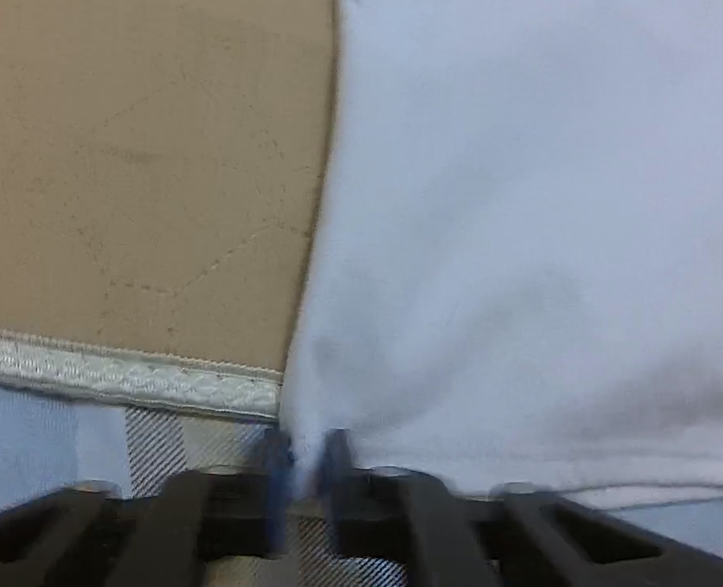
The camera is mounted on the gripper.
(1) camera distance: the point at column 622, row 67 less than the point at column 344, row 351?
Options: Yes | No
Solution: No
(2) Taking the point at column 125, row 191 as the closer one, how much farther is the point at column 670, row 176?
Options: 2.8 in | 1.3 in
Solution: 2.8 in
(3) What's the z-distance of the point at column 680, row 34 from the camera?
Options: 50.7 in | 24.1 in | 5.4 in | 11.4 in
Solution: 11.4 in
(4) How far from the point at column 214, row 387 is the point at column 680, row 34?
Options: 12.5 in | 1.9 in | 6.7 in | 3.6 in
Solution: 12.5 in
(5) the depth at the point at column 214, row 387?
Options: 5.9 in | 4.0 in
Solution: 5.9 in
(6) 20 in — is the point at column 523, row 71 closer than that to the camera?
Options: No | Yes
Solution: Yes
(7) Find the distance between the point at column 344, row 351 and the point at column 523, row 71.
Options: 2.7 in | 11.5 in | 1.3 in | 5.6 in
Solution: 5.6 in
